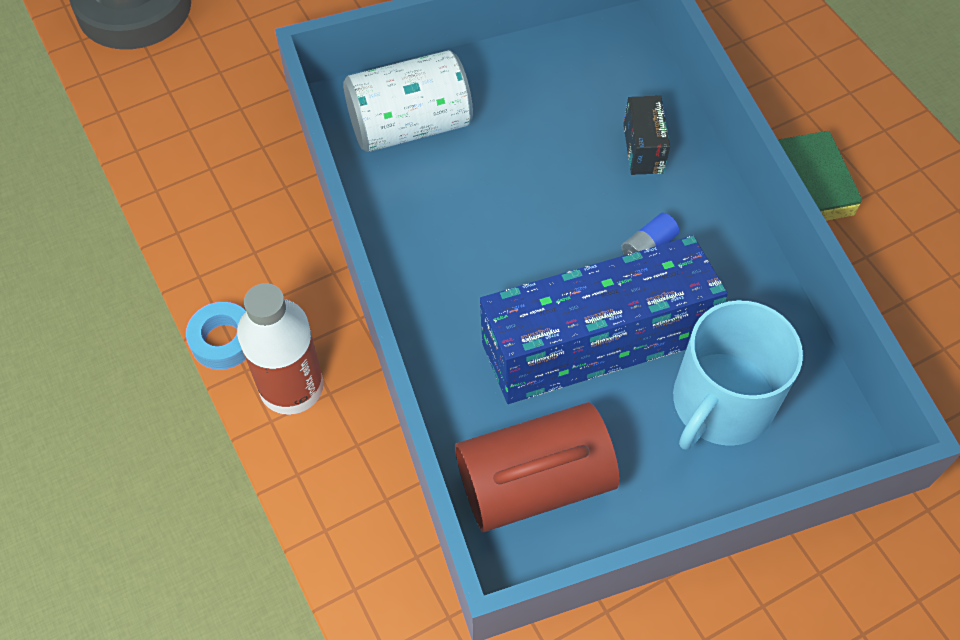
Query: what is distance between the mug at pixel (537, 466) and the battery at pixel (652, 234)
(A) 29.4 centimeters (B) 13.9 centimeters (C) 6.5 centimeters
Result: (A)
Query: what is distance between the spot at (486, 35) and the box at pixel (646, 135)
(A) 22.4 centimeters (B) 13.0 centimeters (C) 38.5 centimeters
Result: (A)
Query: what is distance between the bottle at pixel (279, 350) and the spot at (770, 425)
(A) 15.7 centimeters (B) 25.6 centimeters (C) 41.7 centimeters (D) 68.2 centimeters
Result: (C)
Query: what is distance between the spot at (644, 510) and the spot at (813, 576)
(A) 14.2 centimeters (B) 6.6 centimeters (C) 9.7 centimeters
Result: (A)
Query: what is distance between the spot at (267, 34) and the spot at (203, 364)
(A) 64.3 centimeters (B) 39.2 centimeters
Result: (B)
Query: Estimate the distance between the camera and the spot at (813, 576).
(A) 89.5 centimeters (B) 48.3 centimeters
Result: (A)
Query: I want to know how far the spot at (486, 35) is from the camera.
(A) 225.2 centimeters (B) 117.0 centimeters (C) 433.6 centimeters
Result: (B)
